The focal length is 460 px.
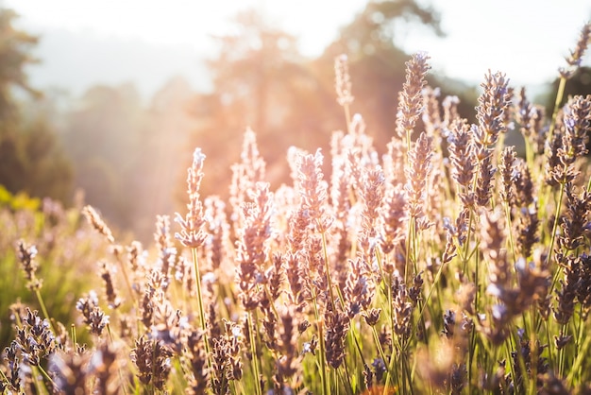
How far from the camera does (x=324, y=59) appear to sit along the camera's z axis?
84.1 feet

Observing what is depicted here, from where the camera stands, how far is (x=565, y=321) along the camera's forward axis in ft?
4.25

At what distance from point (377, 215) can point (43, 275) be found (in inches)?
190

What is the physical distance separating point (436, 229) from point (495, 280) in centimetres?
146

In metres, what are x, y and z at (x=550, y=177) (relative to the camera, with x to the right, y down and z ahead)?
(0.91, -0.07, 1.64)

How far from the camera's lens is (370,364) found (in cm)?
170

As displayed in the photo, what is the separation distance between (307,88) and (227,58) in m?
6.12

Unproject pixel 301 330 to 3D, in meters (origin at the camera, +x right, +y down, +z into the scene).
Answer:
(0.02, 0.42, 1.47)

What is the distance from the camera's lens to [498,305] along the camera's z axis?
948mm

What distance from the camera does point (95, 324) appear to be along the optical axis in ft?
4.48

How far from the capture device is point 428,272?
1.95 metres

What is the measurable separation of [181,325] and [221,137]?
89.5ft

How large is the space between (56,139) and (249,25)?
14.4 metres

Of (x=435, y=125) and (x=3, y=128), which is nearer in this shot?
(x=435, y=125)

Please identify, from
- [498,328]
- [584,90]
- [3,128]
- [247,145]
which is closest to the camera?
[498,328]

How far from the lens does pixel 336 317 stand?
1276mm

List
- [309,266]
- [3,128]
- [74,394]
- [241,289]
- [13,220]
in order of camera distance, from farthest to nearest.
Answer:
1. [3,128]
2. [13,220]
3. [309,266]
4. [241,289]
5. [74,394]

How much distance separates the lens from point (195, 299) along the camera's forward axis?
2.34 meters

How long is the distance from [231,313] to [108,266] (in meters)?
0.67

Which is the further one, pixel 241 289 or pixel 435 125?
pixel 435 125

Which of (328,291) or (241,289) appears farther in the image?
(328,291)

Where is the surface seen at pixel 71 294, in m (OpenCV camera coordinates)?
(-2.23, 0.96, 4.58)

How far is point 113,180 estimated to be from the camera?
4375 cm
